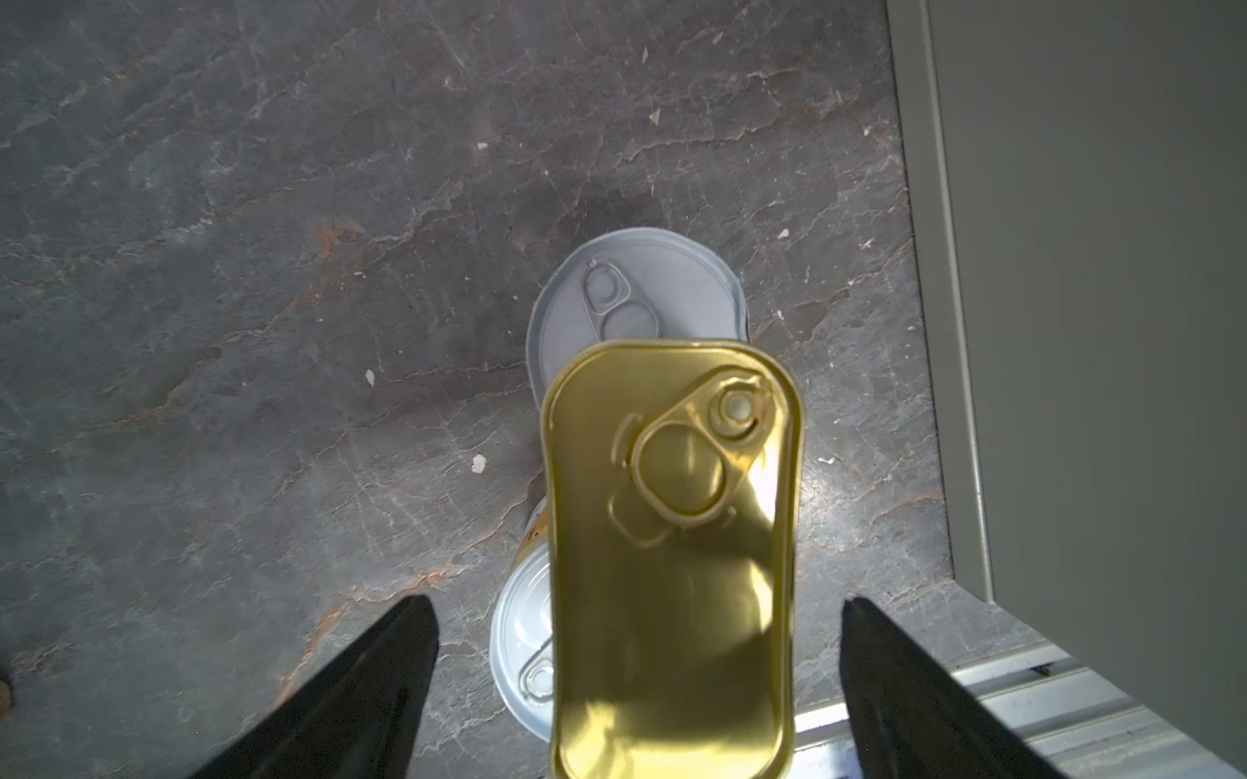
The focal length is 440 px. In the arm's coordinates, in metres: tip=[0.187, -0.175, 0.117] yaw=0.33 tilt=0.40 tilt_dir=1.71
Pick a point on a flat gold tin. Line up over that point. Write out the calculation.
Flat gold tin: at (669, 574)
Going straight down, the gripper lands at: (628, 627)
Gap right in the image ~ 0.009 m
Gap up in the image ~ 0.011 m
Image right, in the arm's axes = (cos(yaw), sin(yaw)) = (cos(0.33), sin(0.33)) = (0.946, 0.324)
Image up, in the arm's axes = (-sin(yaw), cos(yaw)) = (-0.324, 0.946)
Move = gap right * image right + gap up * image up = 0.009 * (0.946, 0.324) + 0.011 * (-0.324, 0.946) = (0.005, 0.013) m
Target = tip + move = (0.187, -0.175) + (0.005, 0.013) = (0.192, -0.162) m
Length of the move = sqrt(0.005**2 + 0.013**2) = 0.014 m
Lined up to begin with (within 0.02 m)? 0.014 < 0.02, so yes
